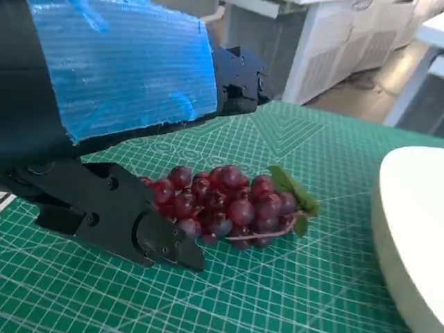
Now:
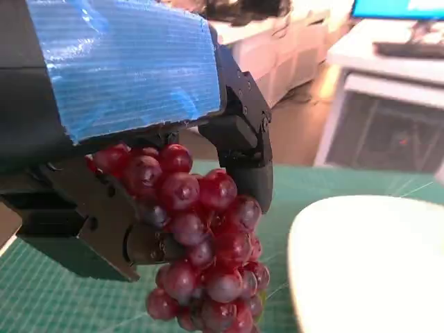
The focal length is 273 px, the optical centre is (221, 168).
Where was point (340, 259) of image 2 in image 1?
[421, 216]
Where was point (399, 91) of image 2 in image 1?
out of view
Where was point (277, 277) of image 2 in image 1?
[347, 216]
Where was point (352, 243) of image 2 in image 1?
[437, 204]
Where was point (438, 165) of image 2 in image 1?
out of view
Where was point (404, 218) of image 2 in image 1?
out of view
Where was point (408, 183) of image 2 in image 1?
out of view
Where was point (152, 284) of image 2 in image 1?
hidden
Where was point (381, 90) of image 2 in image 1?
out of view
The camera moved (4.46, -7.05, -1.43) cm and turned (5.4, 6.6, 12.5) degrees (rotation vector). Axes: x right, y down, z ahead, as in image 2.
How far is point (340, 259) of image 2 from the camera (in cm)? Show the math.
Same point in image 1: (421, 216)
Lens distortion: small
Without the rotation = (421, 216) rotated by (-5.4, -6.6, -12.5) degrees = (386, 199)
Parallax in y = 199 − 259 = -60 px
Pixels from centre = 199 − 168 = 31 px
Depth = (focal length × move down − pixels from centre × move ahead) ÷ parallax = (273 × (-7.05) − 31 × (-1.43)) ÷ (-60) = (-1924.65 − (-44.33)) ÷ (-60) = -1880.32 ÷ (-60) = 31.3 cm
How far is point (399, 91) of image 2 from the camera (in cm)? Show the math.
Same point in image 1: out of view, so can't triangulate
Depth ≈ 121.4 cm
